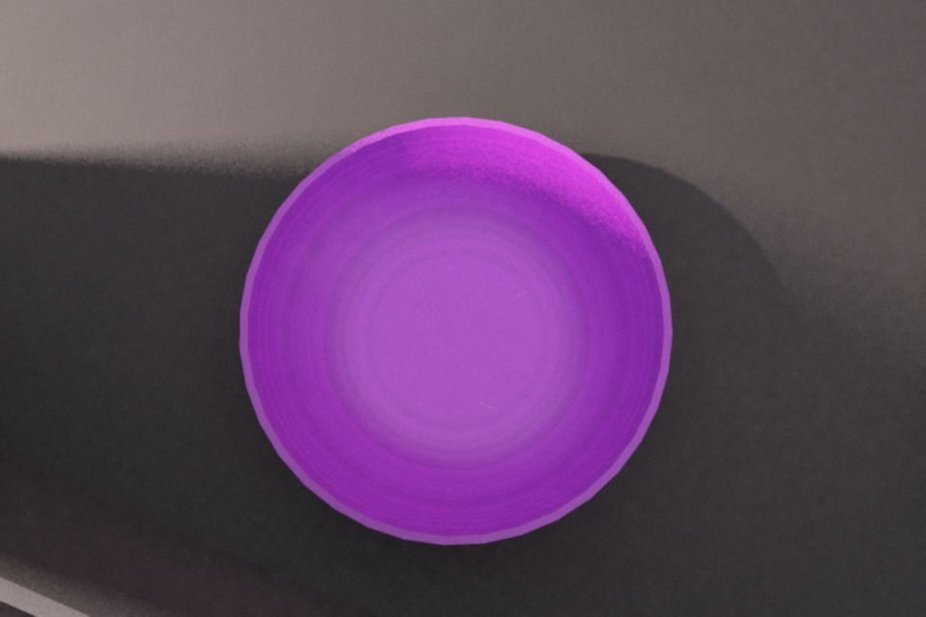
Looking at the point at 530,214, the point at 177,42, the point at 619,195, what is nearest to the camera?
the point at 619,195

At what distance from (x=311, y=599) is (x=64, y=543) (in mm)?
105

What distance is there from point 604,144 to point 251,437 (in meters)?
0.193

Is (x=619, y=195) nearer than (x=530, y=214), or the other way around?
(x=619, y=195)

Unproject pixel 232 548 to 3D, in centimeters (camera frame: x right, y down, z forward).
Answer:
(-9.2, 9.6, 40.0)

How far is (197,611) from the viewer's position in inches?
10.98

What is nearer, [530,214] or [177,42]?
[530,214]

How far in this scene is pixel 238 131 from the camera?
43.0cm

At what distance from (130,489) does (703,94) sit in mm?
292

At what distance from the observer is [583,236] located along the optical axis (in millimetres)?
401

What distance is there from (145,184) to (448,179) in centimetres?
13.1

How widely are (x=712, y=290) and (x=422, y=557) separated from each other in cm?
16.2

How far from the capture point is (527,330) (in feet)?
1.345

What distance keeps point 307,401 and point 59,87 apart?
0.181m

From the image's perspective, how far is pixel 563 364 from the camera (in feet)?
1.332

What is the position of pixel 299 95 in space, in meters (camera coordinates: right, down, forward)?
(-0.071, -0.092, 0.433)

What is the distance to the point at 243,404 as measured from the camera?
16.13 inches

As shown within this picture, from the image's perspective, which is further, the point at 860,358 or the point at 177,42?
the point at 177,42

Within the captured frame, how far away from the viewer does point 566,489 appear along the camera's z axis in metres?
0.371

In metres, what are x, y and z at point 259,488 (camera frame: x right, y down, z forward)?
(-0.082, 0.073, 0.404)

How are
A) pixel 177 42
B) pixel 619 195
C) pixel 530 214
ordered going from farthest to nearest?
pixel 177 42 > pixel 530 214 > pixel 619 195

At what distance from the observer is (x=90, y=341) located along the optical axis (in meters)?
0.415

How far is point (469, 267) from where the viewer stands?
16.33 inches
